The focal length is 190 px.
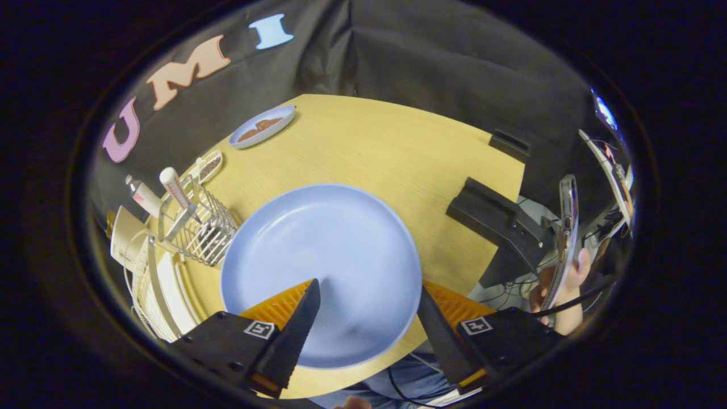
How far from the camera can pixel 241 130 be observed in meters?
0.423

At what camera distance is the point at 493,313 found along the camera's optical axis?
0.218ft

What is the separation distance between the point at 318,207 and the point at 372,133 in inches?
8.53

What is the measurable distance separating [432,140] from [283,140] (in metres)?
0.313

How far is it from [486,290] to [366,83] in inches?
57.17

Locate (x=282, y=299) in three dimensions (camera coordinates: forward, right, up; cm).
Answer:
(10.6, -5.9, -6.9)

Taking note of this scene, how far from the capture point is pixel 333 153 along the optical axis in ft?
0.993

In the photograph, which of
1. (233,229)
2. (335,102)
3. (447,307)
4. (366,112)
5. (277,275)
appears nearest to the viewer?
(447,307)

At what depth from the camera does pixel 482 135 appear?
0.939 ft

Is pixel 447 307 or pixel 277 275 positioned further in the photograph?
pixel 277 275

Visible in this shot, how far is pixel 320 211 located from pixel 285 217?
0.145 feet

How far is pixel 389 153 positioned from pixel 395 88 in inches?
29.06

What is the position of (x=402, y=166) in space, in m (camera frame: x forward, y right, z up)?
(0.260, 0.051, 0.077)

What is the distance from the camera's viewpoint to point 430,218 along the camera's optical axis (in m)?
0.203

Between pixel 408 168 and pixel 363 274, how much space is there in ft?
0.580

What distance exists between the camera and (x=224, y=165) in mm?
352

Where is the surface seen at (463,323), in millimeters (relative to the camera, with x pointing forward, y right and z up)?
(66, 47, -62)

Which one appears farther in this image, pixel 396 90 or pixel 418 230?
pixel 396 90

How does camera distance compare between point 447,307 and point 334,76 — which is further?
point 334,76

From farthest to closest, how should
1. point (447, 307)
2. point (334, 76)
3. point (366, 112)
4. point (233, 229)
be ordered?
point (334, 76)
point (366, 112)
point (233, 229)
point (447, 307)

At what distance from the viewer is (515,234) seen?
0.150 m

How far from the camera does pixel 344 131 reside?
341 mm

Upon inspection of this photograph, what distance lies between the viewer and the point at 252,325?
0.202 feet
